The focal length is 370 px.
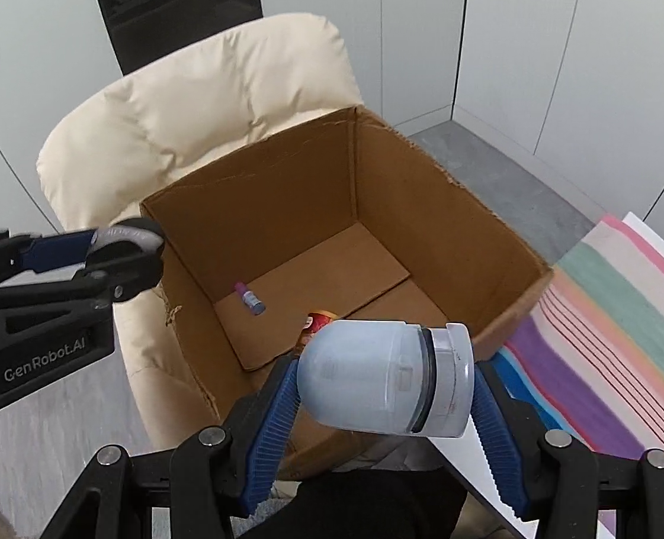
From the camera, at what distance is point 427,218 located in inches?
15.60

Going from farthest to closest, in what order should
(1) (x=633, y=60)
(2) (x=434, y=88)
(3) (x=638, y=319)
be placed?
(2) (x=434, y=88) → (1) (x=633, y=60) → (3) (x=638, y=319)

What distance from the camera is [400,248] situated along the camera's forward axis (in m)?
0.49

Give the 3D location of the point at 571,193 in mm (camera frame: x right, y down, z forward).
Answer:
(836, -275, 1068)

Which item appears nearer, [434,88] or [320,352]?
[320,352]

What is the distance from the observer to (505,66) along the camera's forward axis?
1032mm

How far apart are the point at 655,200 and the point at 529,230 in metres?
0.44

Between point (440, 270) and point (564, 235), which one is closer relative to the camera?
point (440, 270)

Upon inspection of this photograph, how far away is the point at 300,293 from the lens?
0.52 m

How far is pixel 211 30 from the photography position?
734mm

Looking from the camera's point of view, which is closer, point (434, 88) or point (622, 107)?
point (622, 107)

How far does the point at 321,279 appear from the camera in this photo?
527mm

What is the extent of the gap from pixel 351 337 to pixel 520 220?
1.16 meters

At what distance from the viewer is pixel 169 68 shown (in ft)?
1.45

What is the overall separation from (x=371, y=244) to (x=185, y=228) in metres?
0.27

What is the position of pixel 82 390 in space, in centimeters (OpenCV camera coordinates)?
(-81.5, 37.6, 92.3)

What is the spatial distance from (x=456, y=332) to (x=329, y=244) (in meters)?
0.46

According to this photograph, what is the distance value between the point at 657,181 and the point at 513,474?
115.5cm

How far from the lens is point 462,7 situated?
1010 millimetres

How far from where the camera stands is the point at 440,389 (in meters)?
0.10

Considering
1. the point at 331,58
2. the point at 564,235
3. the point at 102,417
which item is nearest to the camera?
the point at 331,58

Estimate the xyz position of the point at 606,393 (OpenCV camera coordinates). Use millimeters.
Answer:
(334, 156, 338)

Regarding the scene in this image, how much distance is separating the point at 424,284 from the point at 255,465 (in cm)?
43.8
